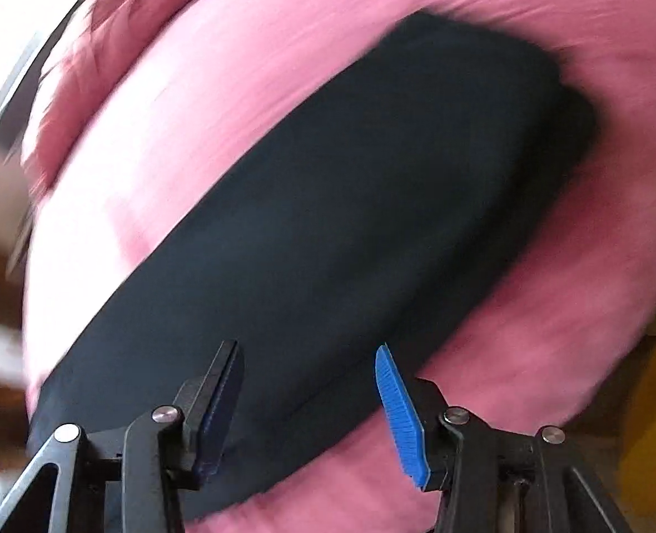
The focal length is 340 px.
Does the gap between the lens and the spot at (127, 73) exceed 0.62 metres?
Yes.
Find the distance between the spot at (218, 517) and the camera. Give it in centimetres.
20.0 centimetres.
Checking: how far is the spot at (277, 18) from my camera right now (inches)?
14.4 inches.
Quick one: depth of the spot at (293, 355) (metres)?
0.190 metres.
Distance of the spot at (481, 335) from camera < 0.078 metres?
No.
